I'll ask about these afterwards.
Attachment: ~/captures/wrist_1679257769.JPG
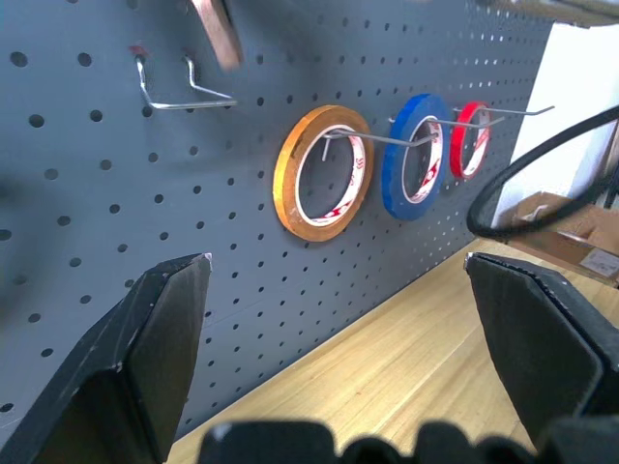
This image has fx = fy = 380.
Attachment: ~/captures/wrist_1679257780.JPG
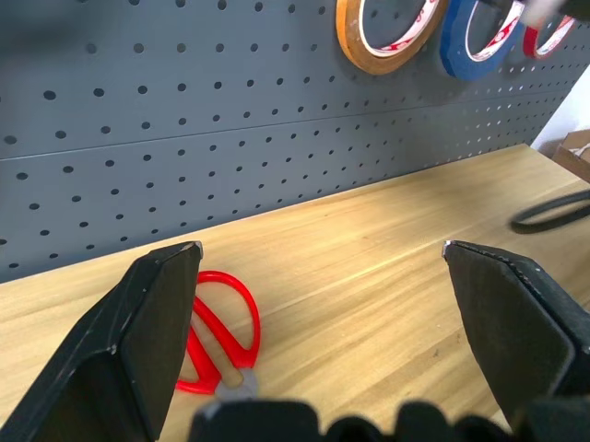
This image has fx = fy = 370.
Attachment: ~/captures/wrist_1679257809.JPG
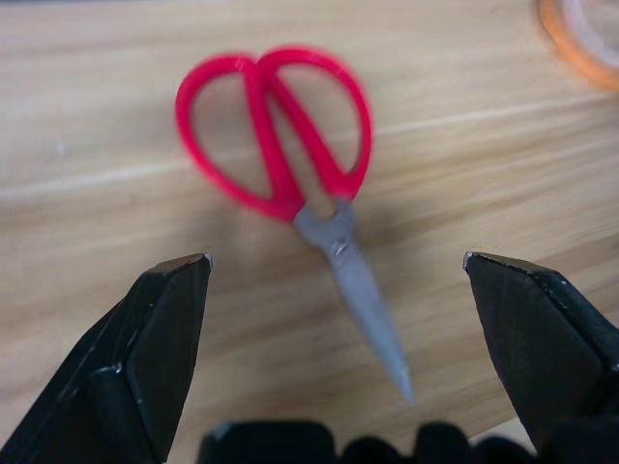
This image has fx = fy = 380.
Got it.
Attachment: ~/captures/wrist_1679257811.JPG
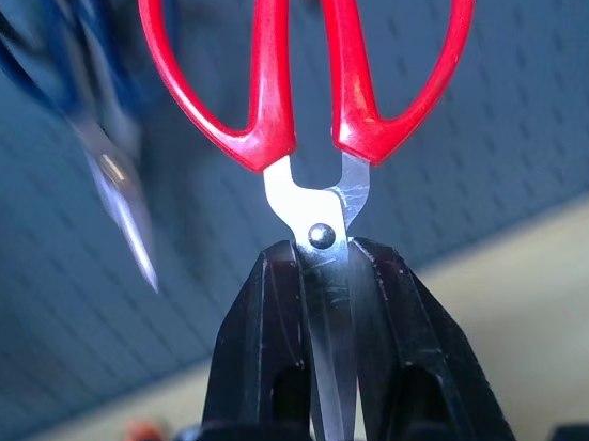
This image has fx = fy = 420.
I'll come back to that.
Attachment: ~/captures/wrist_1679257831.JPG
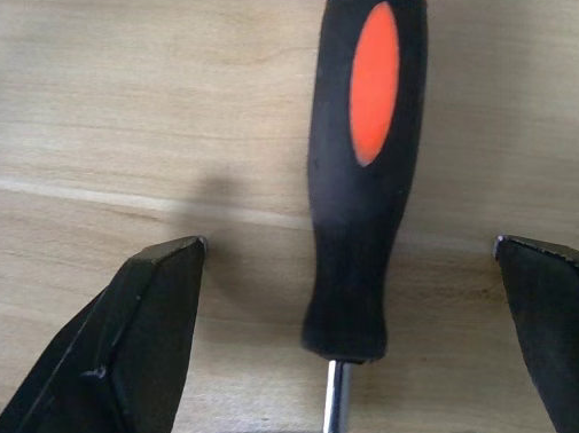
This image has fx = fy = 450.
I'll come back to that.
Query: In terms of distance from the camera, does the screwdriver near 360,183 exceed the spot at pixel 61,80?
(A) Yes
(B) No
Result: B
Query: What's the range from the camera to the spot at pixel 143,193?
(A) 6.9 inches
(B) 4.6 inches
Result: B
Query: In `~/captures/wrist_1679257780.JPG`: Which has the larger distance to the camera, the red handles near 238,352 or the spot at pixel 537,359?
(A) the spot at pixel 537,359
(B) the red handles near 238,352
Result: B
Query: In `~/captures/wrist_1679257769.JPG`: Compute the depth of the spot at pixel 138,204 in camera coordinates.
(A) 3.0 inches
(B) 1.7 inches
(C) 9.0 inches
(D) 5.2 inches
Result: C
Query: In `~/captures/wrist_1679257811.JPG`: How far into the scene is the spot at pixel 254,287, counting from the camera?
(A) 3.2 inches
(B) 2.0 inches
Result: A
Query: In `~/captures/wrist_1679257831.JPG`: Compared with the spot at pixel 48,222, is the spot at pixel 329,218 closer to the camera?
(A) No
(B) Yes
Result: B
